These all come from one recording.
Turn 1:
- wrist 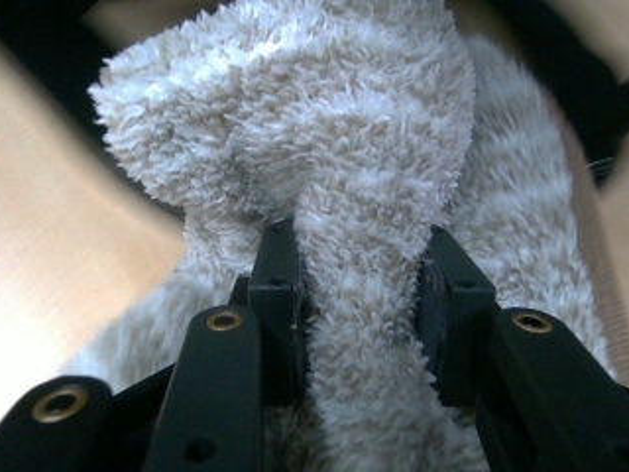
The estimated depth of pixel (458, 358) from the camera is 78 mm.
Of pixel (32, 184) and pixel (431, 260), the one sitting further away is pixel (32, 184).
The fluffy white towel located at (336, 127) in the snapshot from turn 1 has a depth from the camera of 89 mm.
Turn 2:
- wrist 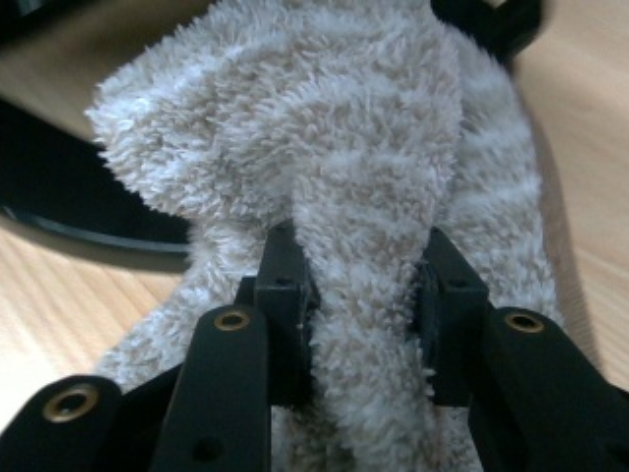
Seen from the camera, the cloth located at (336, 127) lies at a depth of 99 mm.
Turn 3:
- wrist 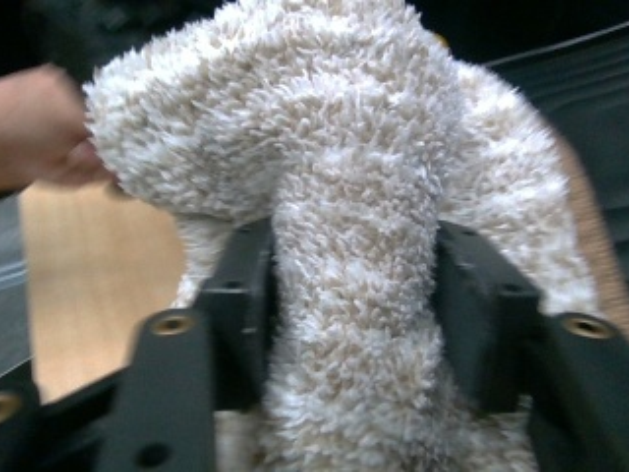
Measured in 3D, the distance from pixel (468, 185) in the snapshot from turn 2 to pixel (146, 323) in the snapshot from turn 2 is 95 mm.
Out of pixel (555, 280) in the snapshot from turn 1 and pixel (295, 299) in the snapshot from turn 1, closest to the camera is pixel (295, 299) in the snapshot from turn 1.
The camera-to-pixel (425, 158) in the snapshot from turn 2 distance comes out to 98 mm.
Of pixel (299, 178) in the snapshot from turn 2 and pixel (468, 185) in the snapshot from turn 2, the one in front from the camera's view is pixel (299, 178) in the snapshot from turn 2.
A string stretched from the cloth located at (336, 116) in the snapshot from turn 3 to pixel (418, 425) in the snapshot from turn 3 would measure 63 mm.
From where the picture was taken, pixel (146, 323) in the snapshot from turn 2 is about 100 mm away.
